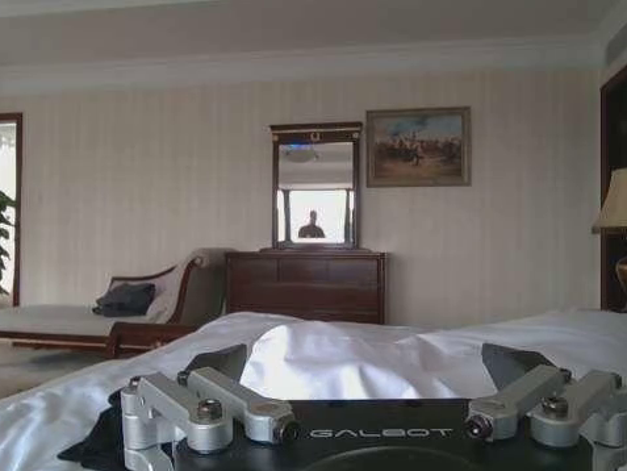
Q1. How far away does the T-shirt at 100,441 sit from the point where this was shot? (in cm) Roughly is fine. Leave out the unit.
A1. 79

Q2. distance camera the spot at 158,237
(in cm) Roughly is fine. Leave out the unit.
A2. 445

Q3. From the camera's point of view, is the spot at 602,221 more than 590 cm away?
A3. Nope.

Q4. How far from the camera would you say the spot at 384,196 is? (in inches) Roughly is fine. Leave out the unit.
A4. 160

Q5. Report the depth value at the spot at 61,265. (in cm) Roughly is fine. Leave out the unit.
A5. 464

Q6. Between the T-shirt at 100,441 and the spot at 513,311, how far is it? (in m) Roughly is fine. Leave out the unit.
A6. 3.55

